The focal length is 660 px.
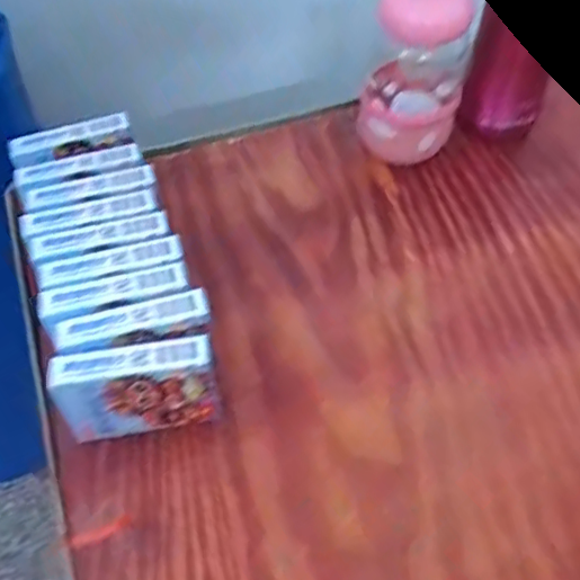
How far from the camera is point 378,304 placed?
1.560ft

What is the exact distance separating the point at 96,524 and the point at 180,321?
0.429ft

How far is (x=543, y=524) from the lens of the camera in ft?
1.250

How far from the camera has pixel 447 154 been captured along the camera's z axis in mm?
585

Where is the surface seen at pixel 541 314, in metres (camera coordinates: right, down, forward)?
(0.174, 0.018, 0.476)

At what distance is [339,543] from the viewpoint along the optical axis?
14.61 inches

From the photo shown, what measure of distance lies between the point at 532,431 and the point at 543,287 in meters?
0.121

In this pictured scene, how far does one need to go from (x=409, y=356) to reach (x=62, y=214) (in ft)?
0.832

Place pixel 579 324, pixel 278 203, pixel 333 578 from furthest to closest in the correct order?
1. pixel 278 203
2. pixel 579 324
3. pixel 333 578

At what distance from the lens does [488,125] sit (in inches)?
22.97

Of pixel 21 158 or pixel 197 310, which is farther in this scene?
pixel 21 158

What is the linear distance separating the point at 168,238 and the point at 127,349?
86 millimetres

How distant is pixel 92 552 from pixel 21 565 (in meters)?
0.735

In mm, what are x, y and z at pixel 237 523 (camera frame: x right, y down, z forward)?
(-31, 137, 381)

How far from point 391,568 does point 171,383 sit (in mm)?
159

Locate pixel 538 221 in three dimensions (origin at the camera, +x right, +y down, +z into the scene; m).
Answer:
(0.192, -0.052, 0.534)

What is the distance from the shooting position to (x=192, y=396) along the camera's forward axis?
39.0 centimetres

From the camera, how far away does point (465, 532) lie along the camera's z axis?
377mm

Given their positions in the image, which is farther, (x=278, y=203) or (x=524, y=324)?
(x=278, y=203)

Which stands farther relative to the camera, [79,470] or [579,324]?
[579,324]

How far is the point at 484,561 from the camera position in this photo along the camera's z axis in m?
0.368

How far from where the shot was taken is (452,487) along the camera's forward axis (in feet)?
1.288

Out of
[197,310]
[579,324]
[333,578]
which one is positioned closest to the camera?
[333,578]
